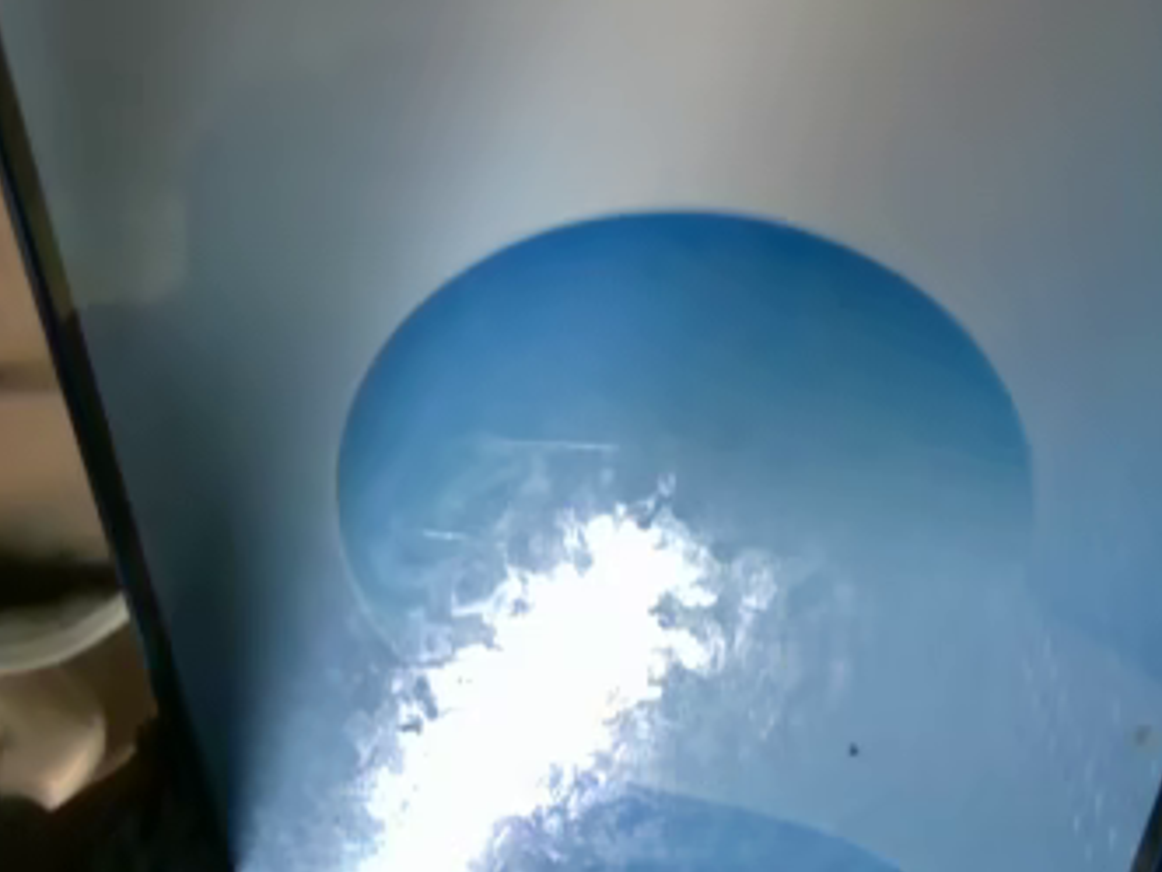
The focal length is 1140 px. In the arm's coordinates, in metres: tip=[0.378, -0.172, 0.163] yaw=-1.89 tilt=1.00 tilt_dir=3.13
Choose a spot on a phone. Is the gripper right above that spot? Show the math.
Phone: pixel (712, 173)
Where the gripper would land: (673, 806)
Offset right in the image ≈ 0.020 m
Offset up in the image ≈ 0.039 m
Image right, in the arm's axes = (cos(yaw), sin(yaw)) = (cos(-1.89), sin(-1.89)) = (-0.314, -0.949)
Image up, in the arm's axes = (-sin(yaw), cos(yaw)) = (0.949, -0.314)
Move = offset right * image right + offset up * image up = 0.020 * (-0.314, -0.949) + 0.039 * (0.949, -0.314) = (0.031, -0.031) m
Target = tip + move = (0.378, -0.172) + (0.031, -0.031) = (0.409, -0.203) m
Distance to move = sqrt(0.031^2 + (-0.031)^2) = 0.044 m
Lined up (within 0.02 m)? 0.044 >= 0.02, so no
